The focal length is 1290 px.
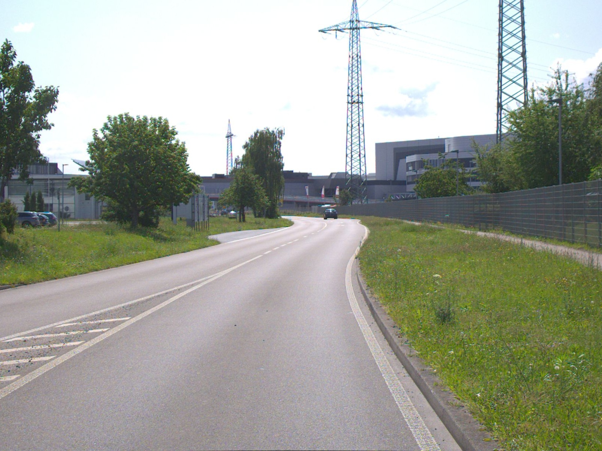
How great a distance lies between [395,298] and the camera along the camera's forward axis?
1916 centimetres

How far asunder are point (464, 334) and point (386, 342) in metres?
2.02

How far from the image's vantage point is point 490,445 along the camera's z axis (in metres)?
7.79

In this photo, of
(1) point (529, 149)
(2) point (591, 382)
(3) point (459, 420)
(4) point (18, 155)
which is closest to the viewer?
(3) point (459, 420)

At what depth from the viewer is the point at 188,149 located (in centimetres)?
7983

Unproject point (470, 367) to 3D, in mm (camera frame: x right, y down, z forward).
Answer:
(1426, 1185, 10878)

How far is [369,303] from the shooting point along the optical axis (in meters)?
20.4

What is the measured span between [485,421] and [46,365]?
5800 mm

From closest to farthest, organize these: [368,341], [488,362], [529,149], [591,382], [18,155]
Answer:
[591,382] < [488,362] < [368,341] < [18,155] < [529,149]

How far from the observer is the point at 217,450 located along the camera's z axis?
813 cm

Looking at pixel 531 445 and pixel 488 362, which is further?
pixel 488 362

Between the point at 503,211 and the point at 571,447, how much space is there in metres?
62.1

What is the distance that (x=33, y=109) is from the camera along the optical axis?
41224 mm

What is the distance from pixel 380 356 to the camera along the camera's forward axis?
13.2m

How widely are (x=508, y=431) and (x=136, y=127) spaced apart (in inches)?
2391

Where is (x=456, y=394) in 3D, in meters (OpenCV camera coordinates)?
(1.18, 1.27, 9.76)

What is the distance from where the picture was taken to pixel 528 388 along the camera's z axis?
894cm

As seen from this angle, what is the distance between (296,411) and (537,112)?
5464 cm

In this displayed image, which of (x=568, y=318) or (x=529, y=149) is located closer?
(x=568, y=318)

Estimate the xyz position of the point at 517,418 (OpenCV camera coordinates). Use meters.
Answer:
(1.40, 1.24, 8.35)

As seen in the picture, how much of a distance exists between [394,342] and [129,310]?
6814 millimetres

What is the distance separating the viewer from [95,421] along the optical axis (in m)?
9.32

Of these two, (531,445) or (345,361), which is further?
(345,361)
